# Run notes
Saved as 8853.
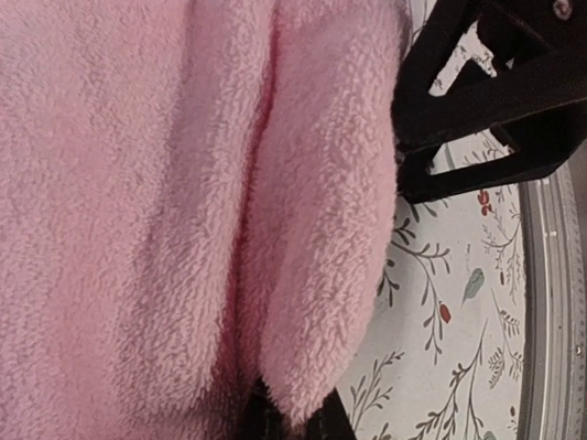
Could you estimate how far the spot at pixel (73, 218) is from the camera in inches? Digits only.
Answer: 3.3
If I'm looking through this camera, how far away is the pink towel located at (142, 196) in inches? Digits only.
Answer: 3.8
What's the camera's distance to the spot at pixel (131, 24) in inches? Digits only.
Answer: 4.0
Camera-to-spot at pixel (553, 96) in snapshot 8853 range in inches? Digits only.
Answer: 3.1
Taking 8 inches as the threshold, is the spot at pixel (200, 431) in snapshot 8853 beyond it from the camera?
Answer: Nope
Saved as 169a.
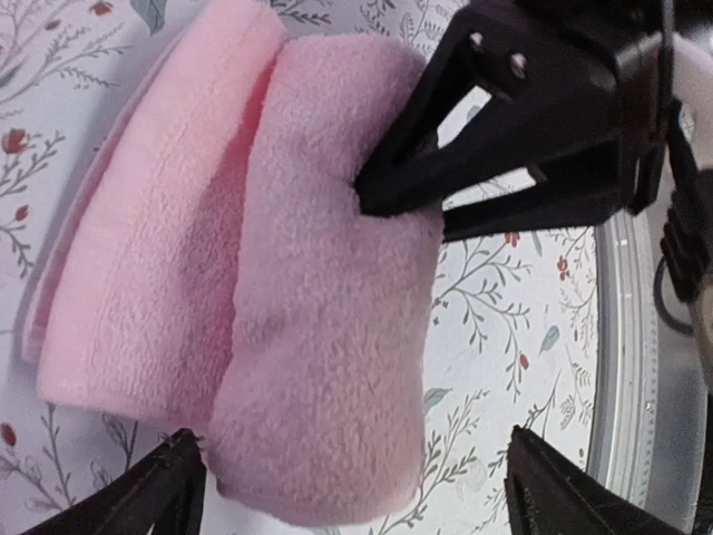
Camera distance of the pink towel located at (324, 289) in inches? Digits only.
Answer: 3.8
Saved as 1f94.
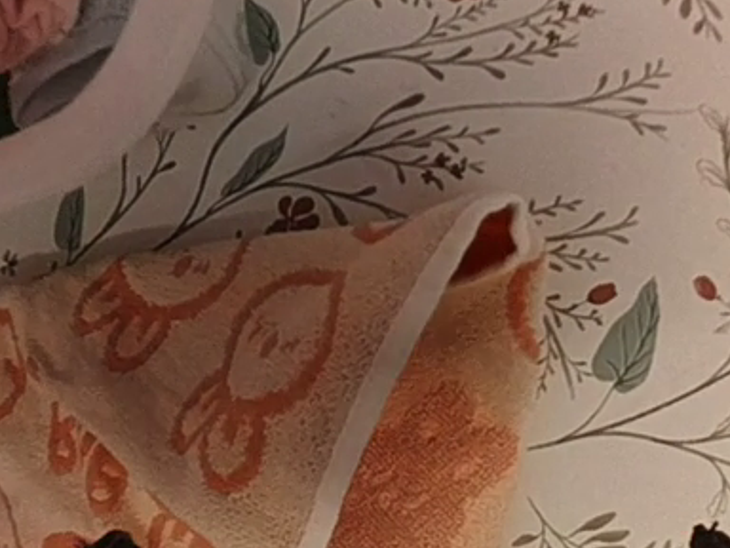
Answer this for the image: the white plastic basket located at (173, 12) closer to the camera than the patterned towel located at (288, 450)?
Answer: Yep
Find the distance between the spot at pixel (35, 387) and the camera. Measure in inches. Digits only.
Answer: 8.4
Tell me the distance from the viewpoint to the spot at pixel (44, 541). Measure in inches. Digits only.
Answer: 8.2
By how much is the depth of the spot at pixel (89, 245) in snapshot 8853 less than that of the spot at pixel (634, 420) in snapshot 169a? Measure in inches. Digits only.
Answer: 7.2
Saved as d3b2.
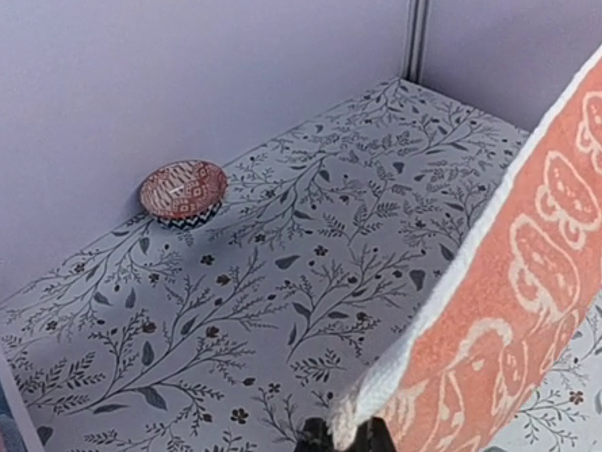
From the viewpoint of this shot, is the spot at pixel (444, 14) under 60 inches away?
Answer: Yep
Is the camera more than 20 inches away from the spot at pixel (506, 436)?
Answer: Nope
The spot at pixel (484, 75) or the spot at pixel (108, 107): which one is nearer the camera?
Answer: spot at pixel (108, 107)
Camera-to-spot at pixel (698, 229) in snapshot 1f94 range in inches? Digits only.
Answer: 6.6
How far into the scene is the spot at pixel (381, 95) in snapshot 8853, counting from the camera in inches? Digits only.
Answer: 3.7
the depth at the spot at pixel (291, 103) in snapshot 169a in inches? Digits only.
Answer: 4.4
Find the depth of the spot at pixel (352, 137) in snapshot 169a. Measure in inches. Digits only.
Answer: 4.3
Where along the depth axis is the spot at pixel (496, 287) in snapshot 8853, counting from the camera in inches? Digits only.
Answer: 7.9
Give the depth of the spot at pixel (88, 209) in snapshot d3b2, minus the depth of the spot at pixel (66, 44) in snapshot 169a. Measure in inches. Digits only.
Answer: 17.8
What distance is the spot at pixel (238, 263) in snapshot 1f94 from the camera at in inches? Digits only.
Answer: 7.4
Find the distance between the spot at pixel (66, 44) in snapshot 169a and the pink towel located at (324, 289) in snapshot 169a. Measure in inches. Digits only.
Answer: 6.1
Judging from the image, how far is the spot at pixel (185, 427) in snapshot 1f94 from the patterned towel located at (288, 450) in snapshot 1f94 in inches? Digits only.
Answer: 1.3
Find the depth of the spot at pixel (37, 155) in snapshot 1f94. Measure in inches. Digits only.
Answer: 3.9
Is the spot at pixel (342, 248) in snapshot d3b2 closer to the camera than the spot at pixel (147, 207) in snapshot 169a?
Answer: Nope
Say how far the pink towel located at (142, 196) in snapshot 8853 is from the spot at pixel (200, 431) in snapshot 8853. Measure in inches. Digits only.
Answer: 2.6
